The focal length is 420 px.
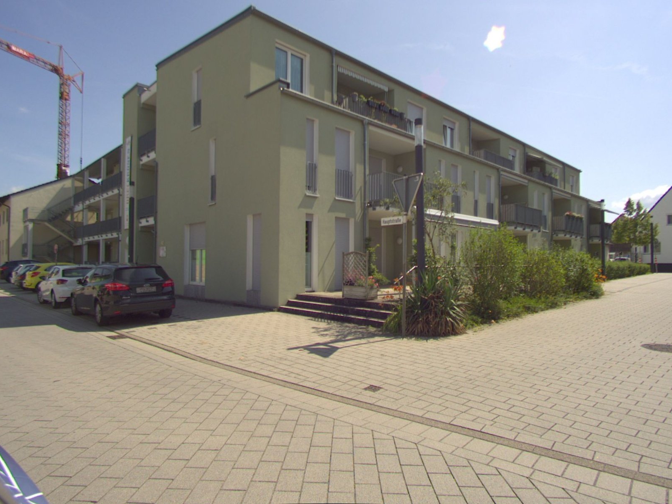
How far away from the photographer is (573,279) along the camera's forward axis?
14.1 metres

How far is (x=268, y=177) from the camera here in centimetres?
1248

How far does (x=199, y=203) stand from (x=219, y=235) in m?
2.11

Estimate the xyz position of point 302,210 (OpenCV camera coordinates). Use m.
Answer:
(-1.01, -1.21, 12.59)

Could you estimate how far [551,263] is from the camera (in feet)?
42.0

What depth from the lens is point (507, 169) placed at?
2444 centimetres

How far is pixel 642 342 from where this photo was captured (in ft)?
25.7

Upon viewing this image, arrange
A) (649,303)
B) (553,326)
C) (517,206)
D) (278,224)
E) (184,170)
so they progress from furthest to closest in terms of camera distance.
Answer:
(517,206) > (184,170) > (649,303) > (278,224) > (553,326)

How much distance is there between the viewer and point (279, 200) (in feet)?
39.6

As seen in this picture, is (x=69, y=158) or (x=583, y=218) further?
(x=69, y=158)

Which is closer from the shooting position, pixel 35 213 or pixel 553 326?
pixel 553 326

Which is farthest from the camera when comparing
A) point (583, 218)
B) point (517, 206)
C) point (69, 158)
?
point (69, 158)

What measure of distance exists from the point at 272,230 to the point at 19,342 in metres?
6.40

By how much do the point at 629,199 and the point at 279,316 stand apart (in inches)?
1430

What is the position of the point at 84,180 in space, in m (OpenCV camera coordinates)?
(-21.80, -6.00, 36.05)

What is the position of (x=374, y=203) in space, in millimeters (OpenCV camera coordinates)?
(1320, -1631, 14396)

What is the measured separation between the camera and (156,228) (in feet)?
61.2

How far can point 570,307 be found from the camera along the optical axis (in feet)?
42.5

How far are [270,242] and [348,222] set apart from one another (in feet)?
10.2

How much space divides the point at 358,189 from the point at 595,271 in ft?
30.0

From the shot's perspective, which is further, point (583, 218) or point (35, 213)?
point (35, 213)

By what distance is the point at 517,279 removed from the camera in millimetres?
10352

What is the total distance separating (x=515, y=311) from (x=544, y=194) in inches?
722
